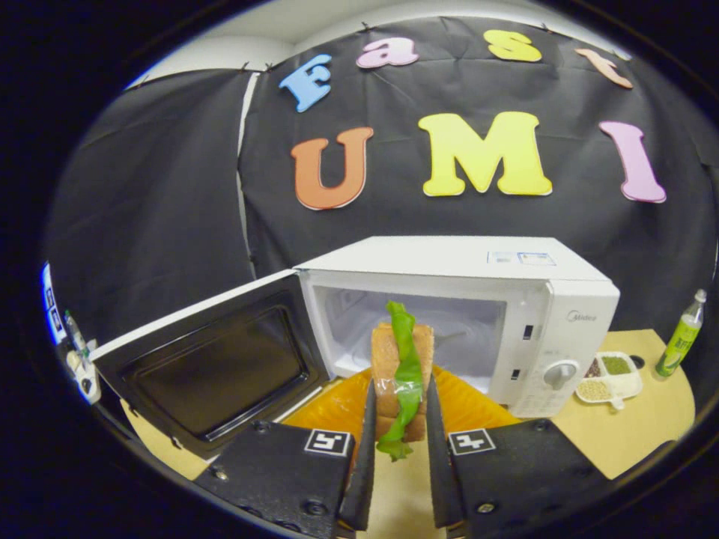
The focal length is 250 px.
> What is the distance between the camera and the white microwave @ (466, 261)?
(A) 2.8 cm (B) 6.1 cm (C) 13.3 cm (D) 29.3 cm
(D)
> How far away from the viewer does pixel (437, 266) sit?
(A) 53.6 cm (B) 28.5 cm (C) 189.9 cm (D) 100.9 cm
(B)
> Estimate the distance from the camera to pixel (256, 196).
(A) 23.2 cm (B) 53.4 cm (C) 35.2 cm (D) 80.9 cm
(D)
> please estimate depth for pixel (353, 406)
(A) 15.2 cm (B) 9.1 cm (C) 5.5 cm (D) 3.3 cm
(B)
> Determine whether pixel (194, 214) or pixel (571, 234) is closer to the camera.
(A) pixel (571, 234) (B) pixel (194, 214)
(A)
> What distance is pixel (287, 156) from the camera at?
(A) 71.6 cm (B) 9.3 cm (C) 18.4 cm (D) 36.3 cm
(A)
